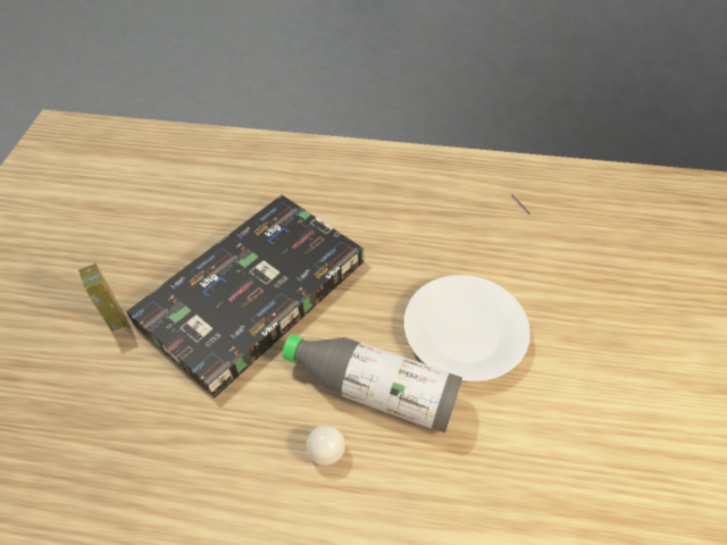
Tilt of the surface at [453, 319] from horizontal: 0 degrees
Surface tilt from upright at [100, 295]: 0 degrees
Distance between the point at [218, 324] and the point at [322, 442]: 19.4 cm
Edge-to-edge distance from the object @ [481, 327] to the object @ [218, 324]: 9.1 cm
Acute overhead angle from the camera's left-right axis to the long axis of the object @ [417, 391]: 21 degrees
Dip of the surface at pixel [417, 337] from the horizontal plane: 31 degrees
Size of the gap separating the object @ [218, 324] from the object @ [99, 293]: 0.7 cm
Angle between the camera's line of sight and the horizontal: 52 degrees
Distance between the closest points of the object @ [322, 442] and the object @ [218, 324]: 11.8 cm
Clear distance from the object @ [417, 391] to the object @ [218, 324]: 2.6 cm
